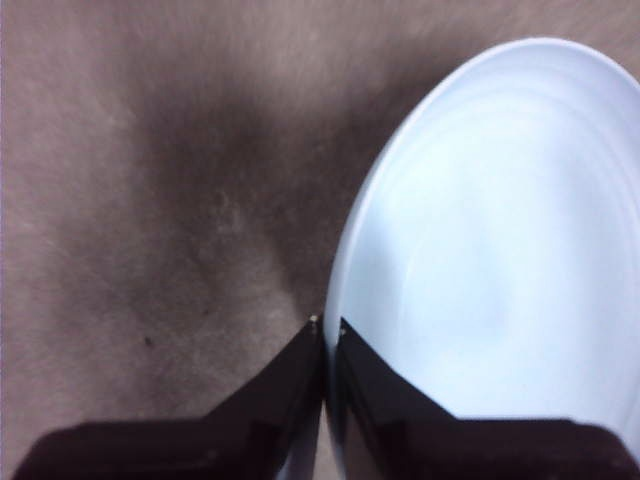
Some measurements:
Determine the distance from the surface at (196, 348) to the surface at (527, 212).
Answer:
It comes to 16.1cm.
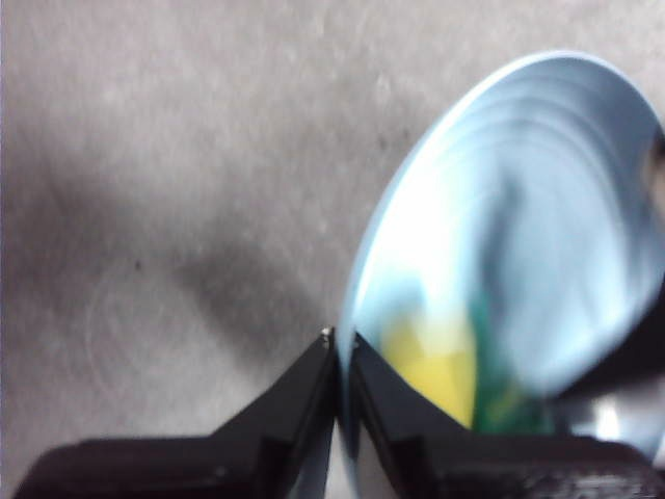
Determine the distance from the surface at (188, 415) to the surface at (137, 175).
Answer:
It comes to 14.2cm.
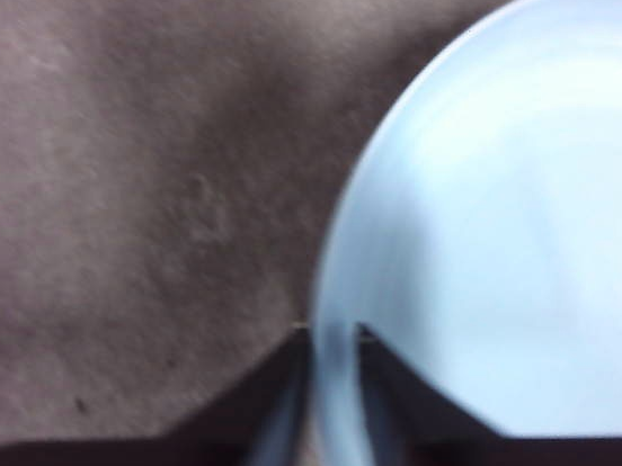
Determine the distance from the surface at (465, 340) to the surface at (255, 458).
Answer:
It comes to 10.6cm.
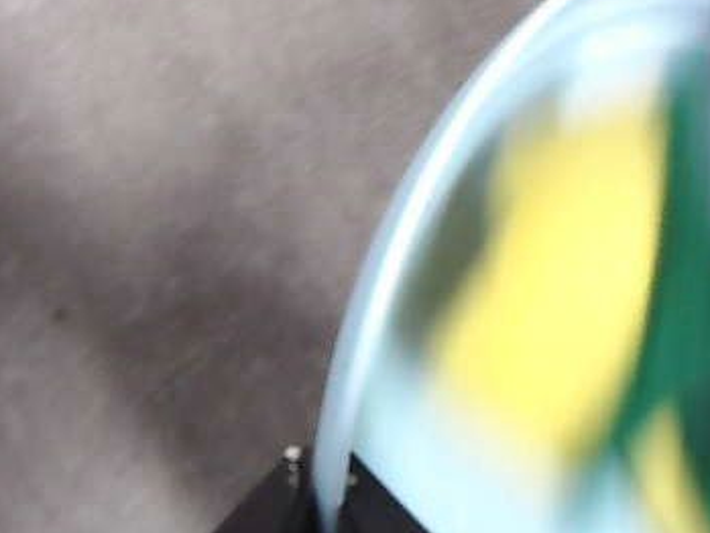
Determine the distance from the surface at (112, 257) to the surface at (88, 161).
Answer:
It comes to 3.3cm.
